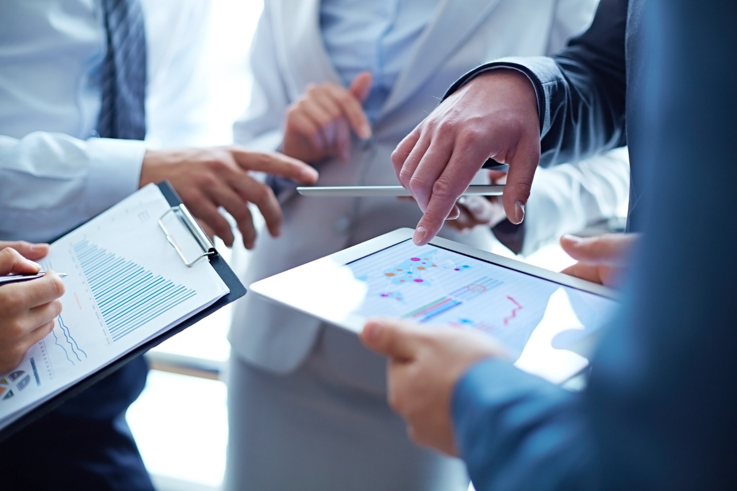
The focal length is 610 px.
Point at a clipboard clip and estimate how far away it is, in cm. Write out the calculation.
Pixel: (192, 231)
Edge pixels: (169, 208), (205, 257)
Apparent span = √((205 − 169)² + (257 − 208)²) = 61 px
True span ≈ 4.9 cm
Depth = focal length × true span ÷ apparent span = 610 × 4.9 ÷ 61 = 49.0 cm
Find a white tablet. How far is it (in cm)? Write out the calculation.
Pixel: (454, 296)
Edge pixels: (253, 284), (604, 322)
Apparent span = √((604 − 253)² + (322 − 284)²) = 353 px
True span ≈ 23.7 cm
Depth = focal length × true span ÷ apparent span = 610 × 23.7 ÷ 353 = 41.0 cm
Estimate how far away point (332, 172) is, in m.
0.713
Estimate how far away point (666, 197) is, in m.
0.260
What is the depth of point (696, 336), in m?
0.252
